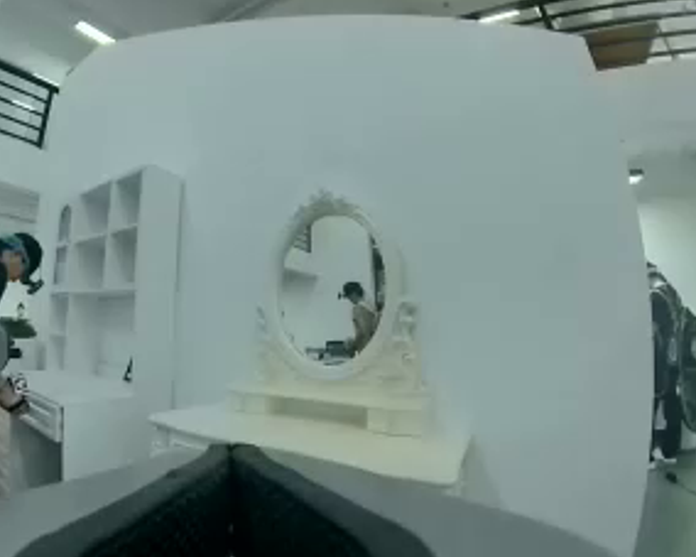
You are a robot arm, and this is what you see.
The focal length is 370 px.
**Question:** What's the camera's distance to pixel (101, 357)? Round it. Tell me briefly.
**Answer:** Approximately 1.8 m.

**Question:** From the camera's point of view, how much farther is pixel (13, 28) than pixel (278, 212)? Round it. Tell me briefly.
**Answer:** 1.0 m farther.

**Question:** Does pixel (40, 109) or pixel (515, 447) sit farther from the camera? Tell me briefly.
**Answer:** It would be pixel (40, 109).

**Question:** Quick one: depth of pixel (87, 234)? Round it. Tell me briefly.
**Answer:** Around 1.7 m.

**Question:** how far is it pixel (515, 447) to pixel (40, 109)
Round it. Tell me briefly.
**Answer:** I'd say 4.4 m.

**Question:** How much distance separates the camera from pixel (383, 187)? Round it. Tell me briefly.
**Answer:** Somewhere near 1.3 m.

